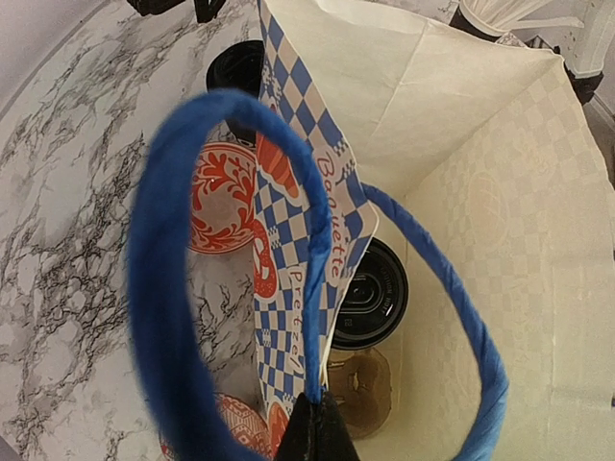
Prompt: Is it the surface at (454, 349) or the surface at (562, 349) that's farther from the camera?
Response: The surface at (454, 349)

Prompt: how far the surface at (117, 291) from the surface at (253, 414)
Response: 0.208 metres

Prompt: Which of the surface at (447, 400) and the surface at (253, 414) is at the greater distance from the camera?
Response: The surface at (253, 414)

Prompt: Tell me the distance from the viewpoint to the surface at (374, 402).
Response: 0.307 metres

